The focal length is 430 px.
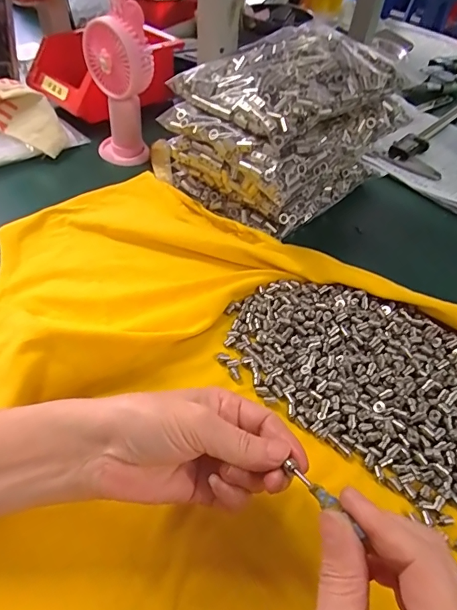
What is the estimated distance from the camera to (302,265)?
409 millimetres

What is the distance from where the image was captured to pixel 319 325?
363mm

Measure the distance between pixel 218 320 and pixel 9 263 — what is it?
7.81 inches

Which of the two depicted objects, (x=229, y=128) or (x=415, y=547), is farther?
(x=229, y=128)

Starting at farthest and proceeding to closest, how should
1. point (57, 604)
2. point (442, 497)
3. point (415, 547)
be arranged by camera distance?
1. point (442, 497)
2. point (57, 604)
3. point (415, 547)

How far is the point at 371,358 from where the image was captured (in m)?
0.34

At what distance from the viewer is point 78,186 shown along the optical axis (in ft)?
1.65

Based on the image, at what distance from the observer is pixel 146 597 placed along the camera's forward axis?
9.20 inches

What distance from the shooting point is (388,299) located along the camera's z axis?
37.9 cm

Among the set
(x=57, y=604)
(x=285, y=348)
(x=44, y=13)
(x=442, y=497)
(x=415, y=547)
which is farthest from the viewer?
(x=44, y=13)

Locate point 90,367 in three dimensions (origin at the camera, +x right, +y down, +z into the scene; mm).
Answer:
(-100, 45, 311)

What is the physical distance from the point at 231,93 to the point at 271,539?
356 millimetres

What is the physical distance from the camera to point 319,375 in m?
0.33

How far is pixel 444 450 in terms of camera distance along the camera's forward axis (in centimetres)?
29.7

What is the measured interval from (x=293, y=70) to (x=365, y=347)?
0.833 ft

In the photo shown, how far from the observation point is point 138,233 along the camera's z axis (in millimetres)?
428

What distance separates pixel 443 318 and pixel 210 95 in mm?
287

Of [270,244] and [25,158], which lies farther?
[25,158]

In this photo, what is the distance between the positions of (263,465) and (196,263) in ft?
0.75

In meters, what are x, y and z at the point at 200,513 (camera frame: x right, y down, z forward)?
(-0.017, 0.127, 0.264)

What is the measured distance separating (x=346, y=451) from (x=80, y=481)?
0.584 feet

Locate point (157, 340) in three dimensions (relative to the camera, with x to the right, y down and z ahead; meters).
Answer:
(-0.054, 0.027, 0.329)
